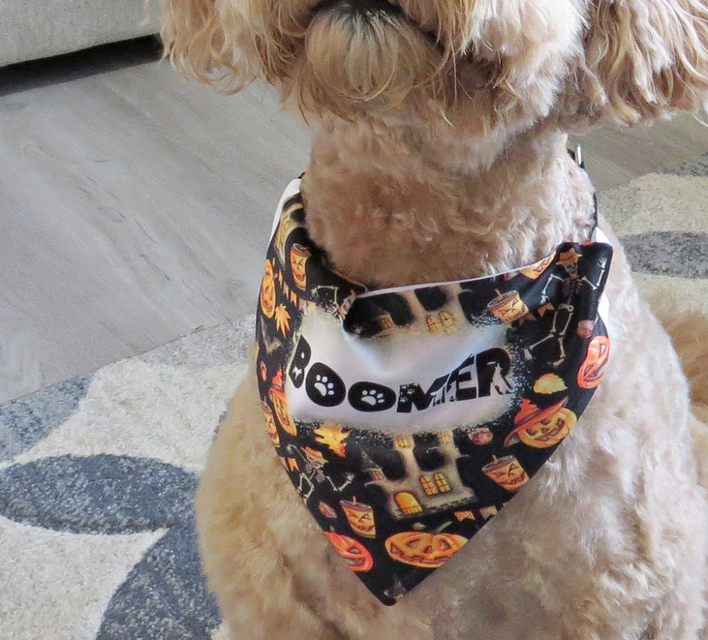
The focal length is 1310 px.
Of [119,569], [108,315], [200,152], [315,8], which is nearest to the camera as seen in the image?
[315,8]

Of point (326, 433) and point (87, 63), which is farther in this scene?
point (87, 63)

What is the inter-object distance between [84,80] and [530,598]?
1.88 meters

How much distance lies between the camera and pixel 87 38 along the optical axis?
2519mm

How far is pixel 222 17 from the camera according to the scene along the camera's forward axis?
910mm

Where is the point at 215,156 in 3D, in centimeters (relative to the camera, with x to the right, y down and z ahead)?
(-23, -28, 225)

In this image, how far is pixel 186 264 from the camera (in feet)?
6.36

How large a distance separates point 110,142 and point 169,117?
134 millimetres

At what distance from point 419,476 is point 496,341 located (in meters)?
0.11

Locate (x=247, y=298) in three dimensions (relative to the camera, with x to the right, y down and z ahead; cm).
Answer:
(-15, -3, 184)

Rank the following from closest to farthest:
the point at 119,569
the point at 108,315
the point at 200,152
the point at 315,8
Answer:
the point at 315,8
the point at 119,569
the point at 108,315
the point at 200,152

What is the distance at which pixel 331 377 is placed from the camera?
0.92m

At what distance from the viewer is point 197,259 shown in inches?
76.8

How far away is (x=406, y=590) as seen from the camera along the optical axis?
92 cm

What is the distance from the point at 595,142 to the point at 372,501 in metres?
1.41

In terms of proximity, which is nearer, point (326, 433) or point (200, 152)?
point (326, 433)

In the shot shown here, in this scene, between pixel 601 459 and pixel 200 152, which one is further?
pixel 200 152

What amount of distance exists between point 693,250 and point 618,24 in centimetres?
105

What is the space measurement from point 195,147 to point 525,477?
149 cm

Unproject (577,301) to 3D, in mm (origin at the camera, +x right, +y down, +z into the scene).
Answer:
(159, -13, 925)

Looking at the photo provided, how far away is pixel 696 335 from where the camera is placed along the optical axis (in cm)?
142

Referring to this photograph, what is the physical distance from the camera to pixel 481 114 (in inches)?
33.3

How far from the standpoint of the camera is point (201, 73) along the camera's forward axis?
105 centimetres
